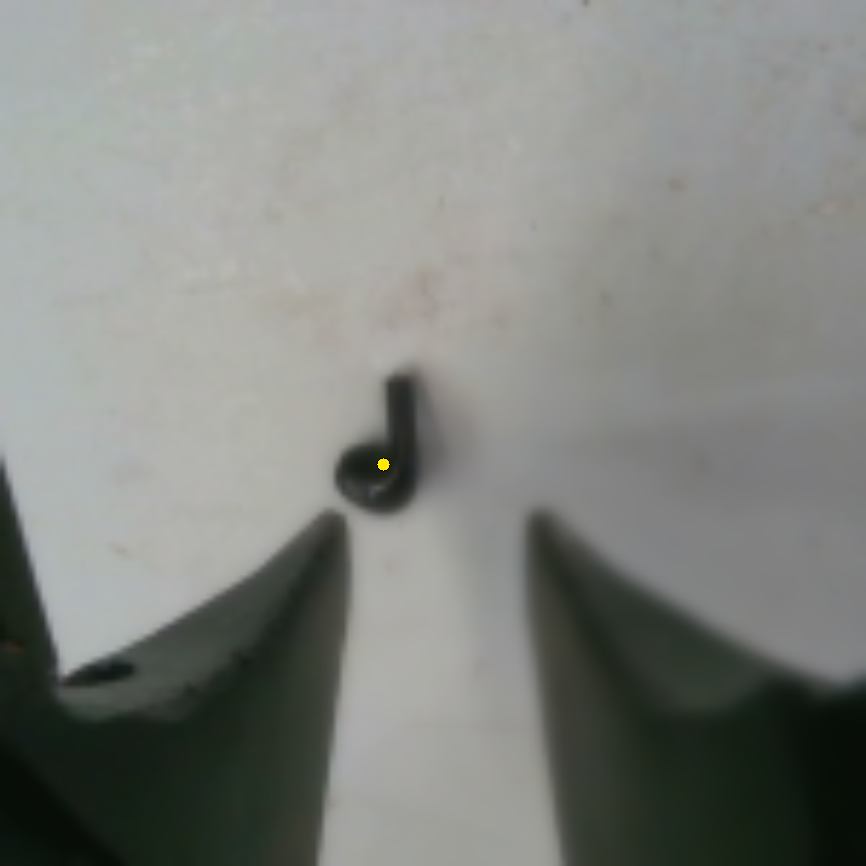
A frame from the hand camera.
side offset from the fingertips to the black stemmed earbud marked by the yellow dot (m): 0.011 to the left
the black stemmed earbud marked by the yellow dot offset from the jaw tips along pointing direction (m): 0.025
